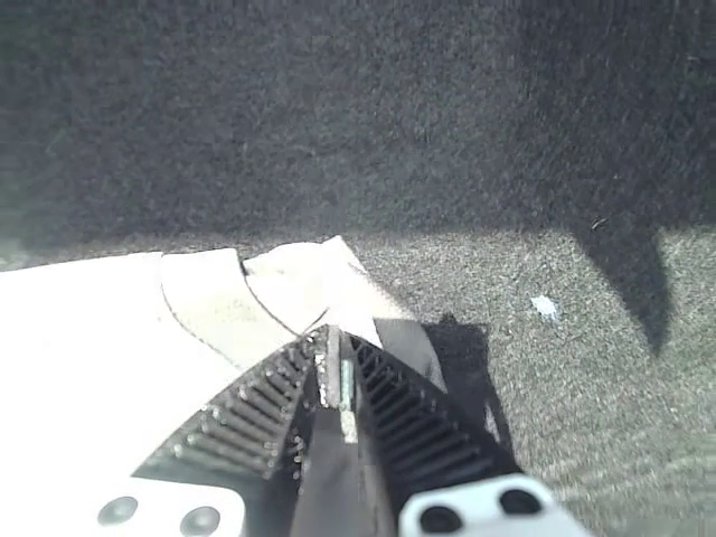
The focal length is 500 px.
(1) What's the camera depth reading for point (518,262), in centimetres? Reply in plain English.
Solution: The scene depth at point (518,262) is 15.3 centimeters.
(2) i need the depth for point (301,250)
Use centimetres. Reply in plain English.
Solution: The camera is separated from point (301,250) by 15.1 centimeters.
(3) From where this photo was taken, how far away is point (95,172), in centimetres? Reply in plain English.
Solution: Relative to the camera, point (95,172) sits at a depth of 14.8 centimeters.
(4) Guess how far point (52,39) is from the lens. Use centimetres. Reply in plain English.
Solution: The distance from the camera to point (52,39) is 14.1 centimeters.
(5) Point (653,272): less than 10 centimeters from camera? True or false?
Solution: False.
(6) What's the camera's distance to point (420,112), in centimetres? Reply in plain English.
Solution: In this image, the depth of point (420,112) is roughly 14.5 centimeters.
